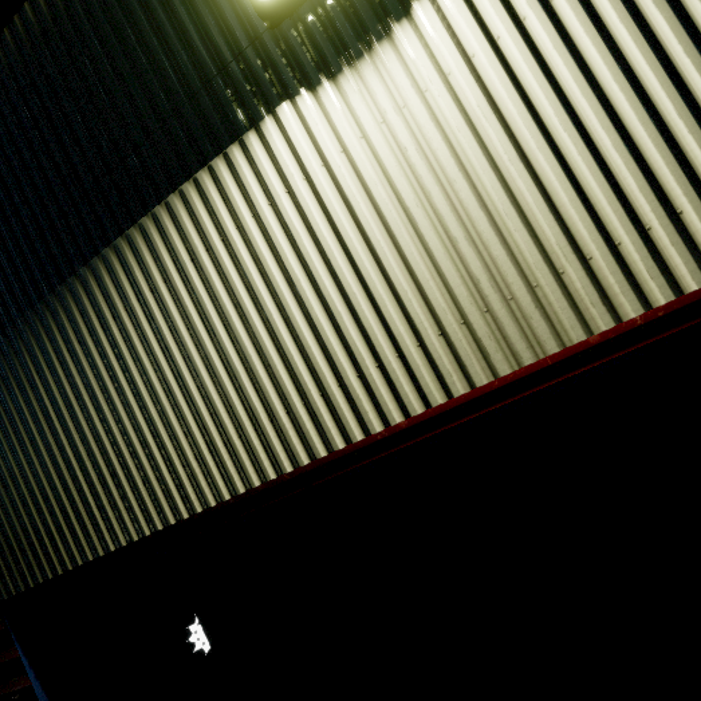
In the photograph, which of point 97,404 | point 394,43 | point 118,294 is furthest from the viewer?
point 97,404

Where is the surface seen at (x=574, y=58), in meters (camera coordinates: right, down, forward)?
(0.65, -0.85, 1.21)

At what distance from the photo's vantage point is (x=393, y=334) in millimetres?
1500

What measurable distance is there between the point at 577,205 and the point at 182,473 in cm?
182

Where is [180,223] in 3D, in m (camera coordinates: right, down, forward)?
(-0.70, -0.52, 1.74)

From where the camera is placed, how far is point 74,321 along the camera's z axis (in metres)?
2.00

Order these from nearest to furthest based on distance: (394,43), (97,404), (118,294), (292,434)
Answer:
(394,43) → (292,434) → (118,294) → (97,404)

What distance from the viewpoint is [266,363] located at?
1.69 m

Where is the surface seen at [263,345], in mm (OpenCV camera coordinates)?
(-341, -23, 1679)

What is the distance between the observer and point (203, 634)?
213cm

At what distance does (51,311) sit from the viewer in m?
2.04

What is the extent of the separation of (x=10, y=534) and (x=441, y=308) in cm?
257

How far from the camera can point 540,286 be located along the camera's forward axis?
4.34 feet

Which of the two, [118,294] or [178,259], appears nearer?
[178,259]

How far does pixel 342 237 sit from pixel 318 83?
21.5 inches

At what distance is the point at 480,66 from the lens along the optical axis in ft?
4.25

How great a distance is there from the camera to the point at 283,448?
171 centimetres

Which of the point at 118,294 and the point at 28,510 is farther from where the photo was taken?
the point at 28,510

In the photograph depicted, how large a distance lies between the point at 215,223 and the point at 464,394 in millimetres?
1153

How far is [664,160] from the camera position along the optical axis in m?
1.18

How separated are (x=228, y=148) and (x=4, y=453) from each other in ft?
6.56

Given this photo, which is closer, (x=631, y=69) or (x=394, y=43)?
(x=631, y=69)

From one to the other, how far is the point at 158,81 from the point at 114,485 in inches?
70.5
